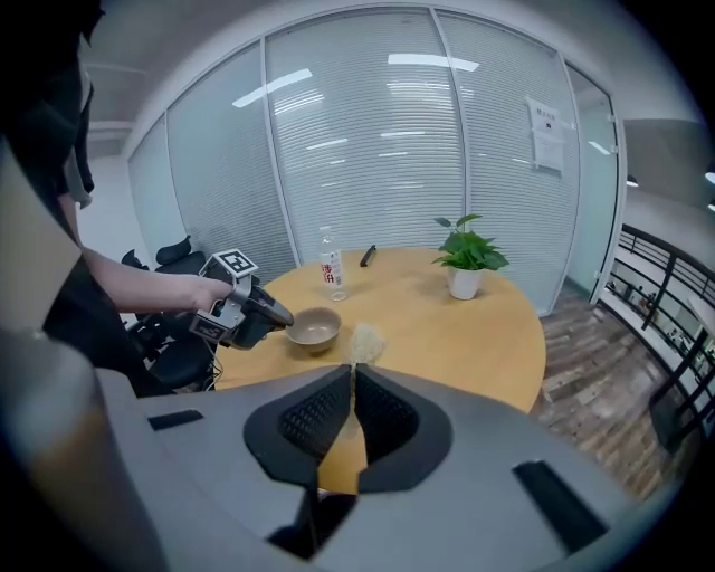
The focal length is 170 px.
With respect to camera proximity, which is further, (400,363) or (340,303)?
(340,303)

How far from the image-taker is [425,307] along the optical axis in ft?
1.38

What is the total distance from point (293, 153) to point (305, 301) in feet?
2.86

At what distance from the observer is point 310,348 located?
1.020 feet

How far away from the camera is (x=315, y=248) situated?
103.8cm

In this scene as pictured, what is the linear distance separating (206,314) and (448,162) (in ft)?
3.63

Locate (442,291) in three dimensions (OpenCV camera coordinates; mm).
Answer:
(257, 20, 472)

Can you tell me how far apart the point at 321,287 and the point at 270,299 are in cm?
32.6

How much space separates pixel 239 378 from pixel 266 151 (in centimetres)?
117.7

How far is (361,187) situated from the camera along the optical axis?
2.757ft

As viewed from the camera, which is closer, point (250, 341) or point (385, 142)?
point (250, 341)

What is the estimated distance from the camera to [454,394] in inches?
2.39

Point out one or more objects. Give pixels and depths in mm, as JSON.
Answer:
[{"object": "bowl", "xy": [313, 330], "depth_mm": 367}]

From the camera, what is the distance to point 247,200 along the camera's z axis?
954 millimetres

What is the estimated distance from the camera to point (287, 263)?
1.13 metres

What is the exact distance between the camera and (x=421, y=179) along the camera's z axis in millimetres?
778

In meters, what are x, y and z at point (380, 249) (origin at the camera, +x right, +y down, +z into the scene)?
(0.133, -0.195, 0.933)
